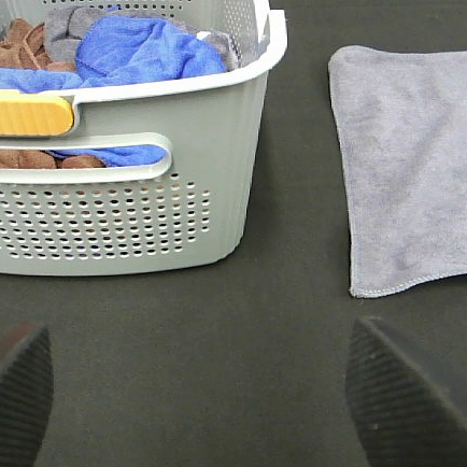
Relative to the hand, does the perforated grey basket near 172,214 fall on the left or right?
Left
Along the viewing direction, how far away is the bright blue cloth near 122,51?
19.5 in
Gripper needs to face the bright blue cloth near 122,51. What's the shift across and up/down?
Left by 2.5 in; up by 1.7 in
